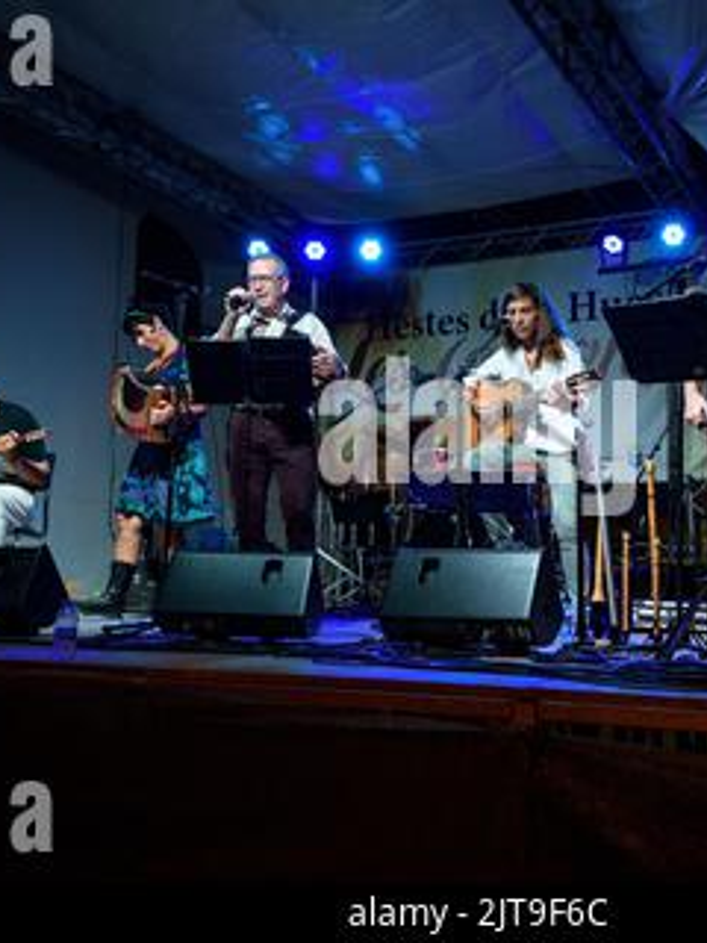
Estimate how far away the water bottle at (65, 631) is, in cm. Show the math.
Edges: (67, 599), (64, 655)
Physical size: about 20.4 cm
Apparent size = sqrt((67 - 64)^2 + (655 - 599)^2) = 56 px
Focal length: about 950 px
Depth = focal length * physical size / apparent size = 950 * 20.4 / 56 = 346.1 cm
